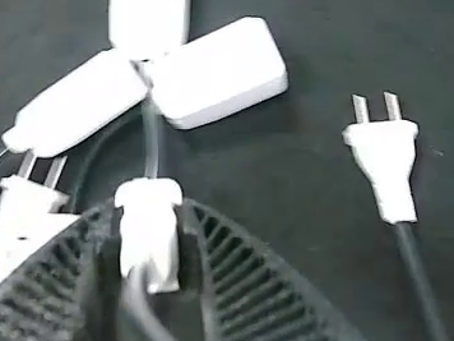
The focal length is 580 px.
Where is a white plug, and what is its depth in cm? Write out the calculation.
Pixel: (148, 4)
Edge pixels: (109, 5), (189, 5)
Span in the image = 189 − 109 = 80 px
Actual span ≈ 3.3 cm
Distance = focal length × actual span / span in the image = 580 × 3.3 / 80 = 23.9 cm
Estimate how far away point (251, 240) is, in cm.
11.3
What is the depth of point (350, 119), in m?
0.232
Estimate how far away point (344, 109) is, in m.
0.234
